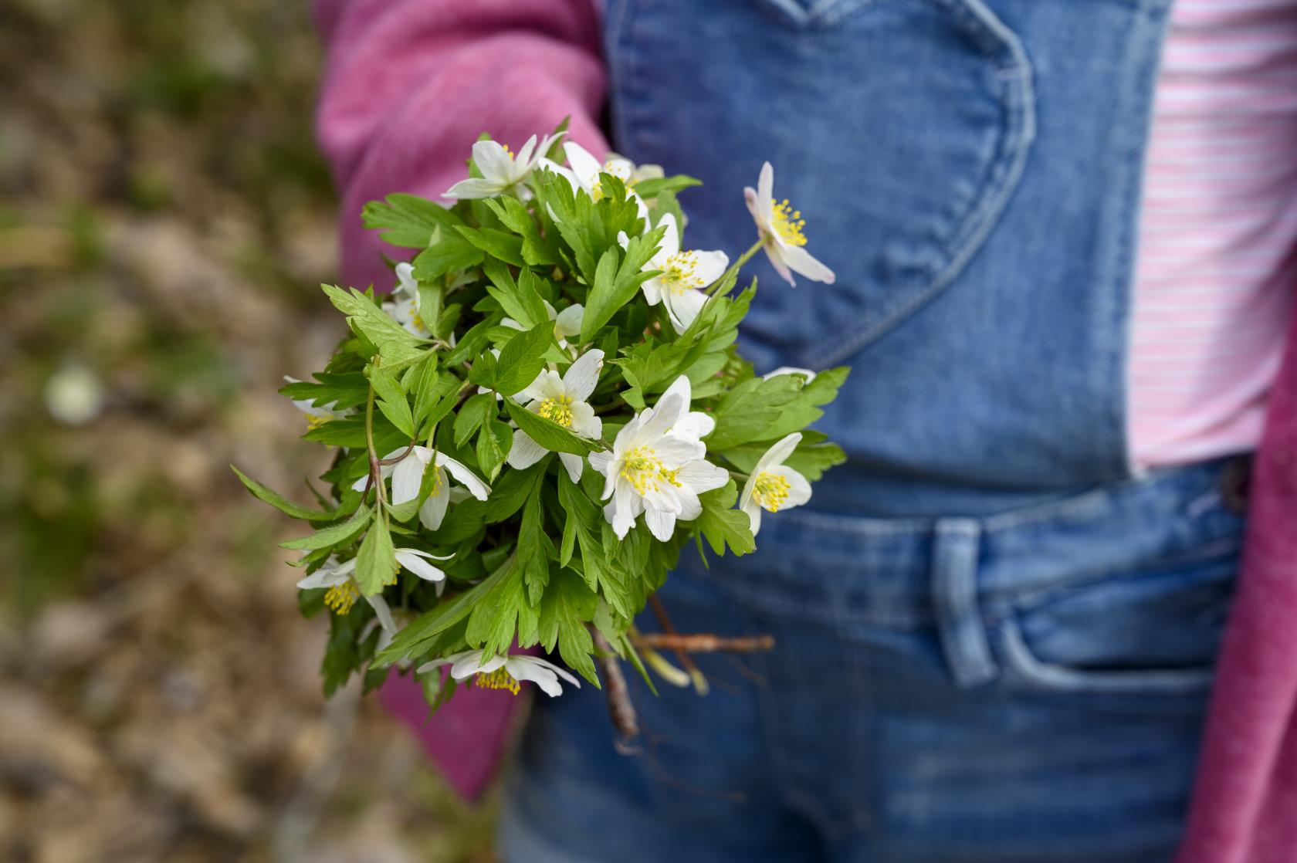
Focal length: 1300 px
Operator: Find the distance between the denim pocket seen at (1125, 630) and the camera.
Robot: 15.7 inches
Operator: How far back from the lens is the brown twig seen at (703, 643)?
Robot: 13.5 inches
Operator: What is the depth value of the white wood anemone flower seen at (503, 671)?
Robot: 11.1 inches
Operator: Please compute the straight-line distance between the white wood anemone flower seen at (503, 671) and the belt loop seen at (960, 601).
Robot: 6.4 inches
Operator: I need the actual distance from the denim pocket seen at (1125, 630) to the spot at pixel (835, 601), not the on-screen one.
Robot: 3.5 inches
Operator: Which is the more distant of the belt loop seen at (960, 601) and the bouquet of flowers seen at (541, 427)?
Robot: the belt loop
Operator: What's the distance between the brown twig seen at (703, 643) and the spot at pixel (479, 427)?
Robot: 4.5 inches
